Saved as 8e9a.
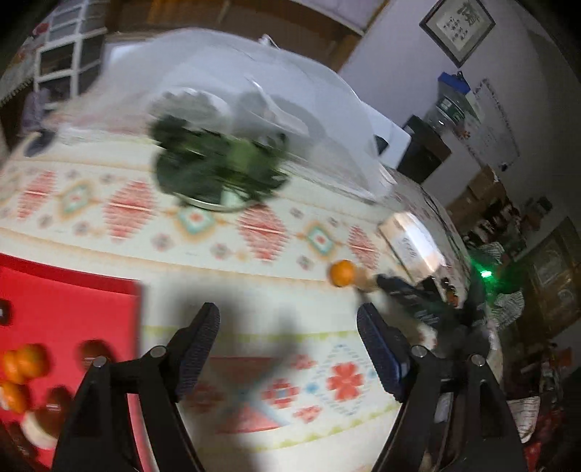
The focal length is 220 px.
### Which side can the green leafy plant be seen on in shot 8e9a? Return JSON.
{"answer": "left"}

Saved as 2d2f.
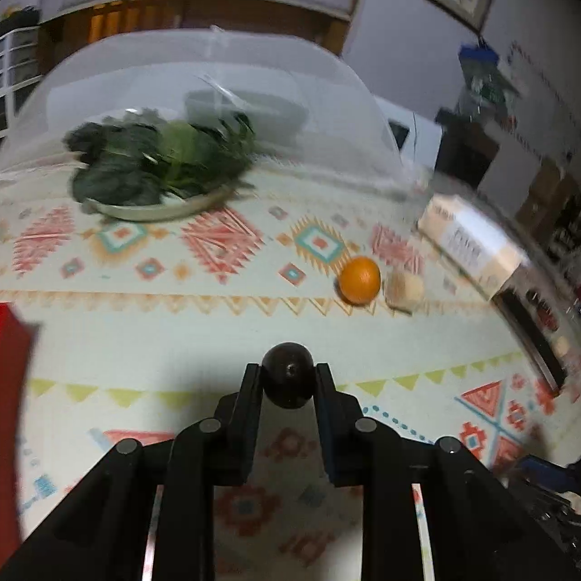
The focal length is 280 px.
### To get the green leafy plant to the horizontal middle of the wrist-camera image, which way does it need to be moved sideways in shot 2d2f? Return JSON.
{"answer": "right"}

